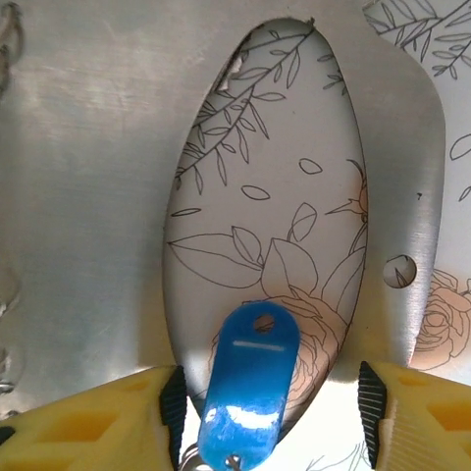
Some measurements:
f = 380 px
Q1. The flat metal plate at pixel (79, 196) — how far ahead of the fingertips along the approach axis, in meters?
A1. 0.027 meters more.

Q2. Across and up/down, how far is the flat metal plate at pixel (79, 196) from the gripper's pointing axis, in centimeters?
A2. Move the gripper 5.1 centimeters left and 3.8 centimeters up.

